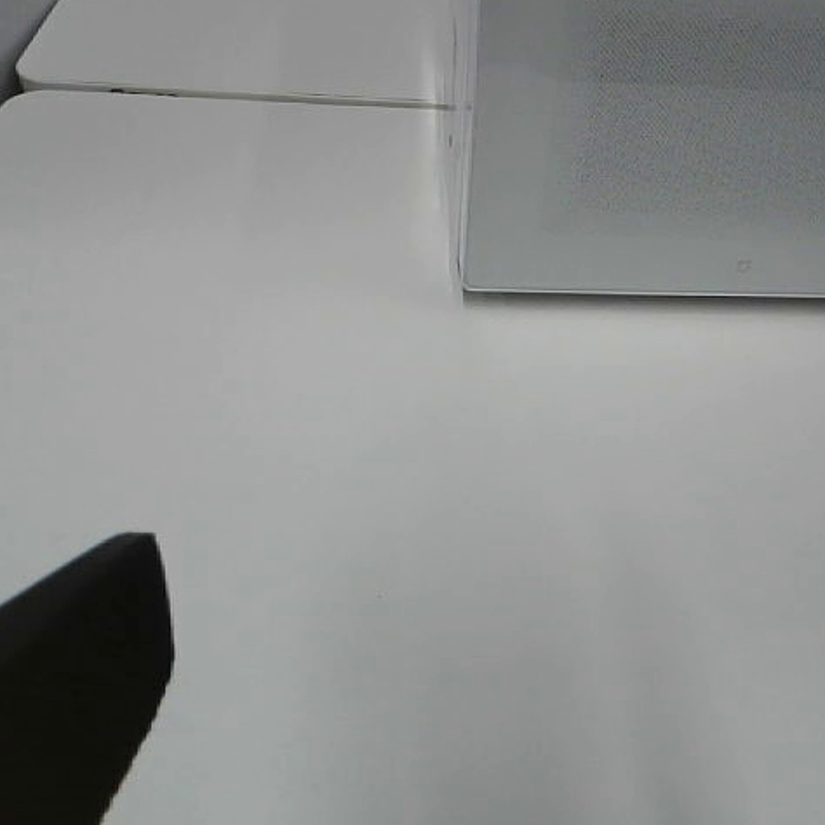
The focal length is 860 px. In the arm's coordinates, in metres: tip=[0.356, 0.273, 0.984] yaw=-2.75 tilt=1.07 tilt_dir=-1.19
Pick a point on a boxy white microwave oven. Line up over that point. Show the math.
Boxy white microwave oven: at (657, 141)
Where the gripper would land: below the image
Offset right in the image: about 0.082 m
Offset up in the image: about 0.321 m
Image right, in the arm's axes = (cos(yaw), sin(yaw)) = (cos(-2.75), sin(-2.75)) = (-0.924, -0.382)
Image up, in the arm's axes = (-sin(yaw), cos(yaw)) = (0.382, -0.924)
Move = offset right * image right + offset up * image up = 0.082 * (-0.924, -0.382) + 0.321 * (0.382, -0.924) = (0.047, -0.328) m
New position = tip + move = (0.356, 0.273) + (0.047, -0.328) = (0.403, -0.055) m
Length of the move = sqrt(0.047^2 + (-0.328)^2) = 0.331 m
Lined up to begin with (within 0.02 m)? 0.331 >= 0.02, so no
